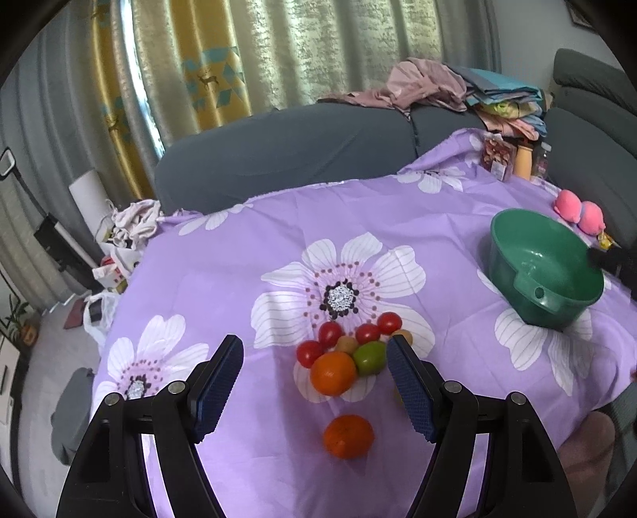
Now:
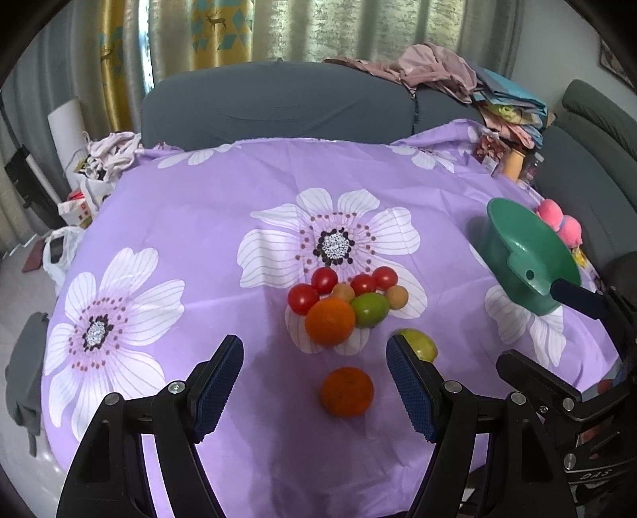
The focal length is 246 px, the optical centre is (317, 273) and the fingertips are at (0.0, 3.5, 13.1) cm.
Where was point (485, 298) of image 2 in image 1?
[495, 326]
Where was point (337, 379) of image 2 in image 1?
[335, 427]
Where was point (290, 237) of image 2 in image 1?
[297, 296]
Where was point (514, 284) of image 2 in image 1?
[525, 305]
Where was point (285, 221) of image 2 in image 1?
[291, 281]
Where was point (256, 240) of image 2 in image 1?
[266, 303]
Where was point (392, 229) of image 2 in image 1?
[395, 271]
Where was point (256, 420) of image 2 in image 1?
[268, 462]
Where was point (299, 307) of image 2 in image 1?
[305, 362]
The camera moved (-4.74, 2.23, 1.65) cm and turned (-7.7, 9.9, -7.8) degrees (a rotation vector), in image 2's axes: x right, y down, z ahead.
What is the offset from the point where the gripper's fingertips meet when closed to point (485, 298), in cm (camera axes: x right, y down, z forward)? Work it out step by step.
Same point in image 1: (495, 326)
Lens distortion: significant, but it mostly cancels in the depth
With the camera's turn undone = (495, 326) rotated by (7.7, -9.9, 7.8) degrees = (428, 307)
Shift in x = 428 − 485 = -57 px
Pixels from centre = 428 − 317 = 111 px
Depth = (focal length × move right − pixels from centre × move ahead) ÷ shift = (246 × (-4.74) − 111 × 1.65) ÷ (-57) = (-1166.04 − 183.15) ÷ (-57) = -1349.19 ÷ (-57) = 23.7 cm
Right of the camera ≈ 19.6 cm
Down from the camera ≈ 2.9 cm
From the fingertips = (right, down, depth) − fingertips = (19.6, 2.9, 23.7) − (0.0, 3.5, 13.1) = (19.6, -0.6, 10.6) cm
If I closed now, would that point be between the fingertips? no
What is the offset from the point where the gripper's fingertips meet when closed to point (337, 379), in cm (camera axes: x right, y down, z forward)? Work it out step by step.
Same point in image 1: (335, 427)
Lens distortion: significant, but it mostly cancels in the depth
With the camera's turn undone = (335, 427) rotated by (7.7, -9.9, 7.8) degrees = (275, 384)
Shift in x = 275 − 337 = -62 px
Pixels from centre = 275 − 317 = -42 px
Depth = (focal length × move right − pixels from centre × move ahead) ÷ shift = (246 × (-4.74) − (-42) × 1.65) ÷ (-62) = (-1166.04 − (-69.3)) ÷ (-62) = -1096.74 ÷ (-62) = 17.7 cm
Right of the camera ≈ 1.5 cm
Down from the camera ≈ 8.2 cm
From the fingertips = (right, down, depth) − fingertips = (1.5, 8.2, 17.7) − (0.0, 3.5, 13.1) = (1.5, 4.7, 4.6) cm
If I closed now, would that point be between the fingertips? no
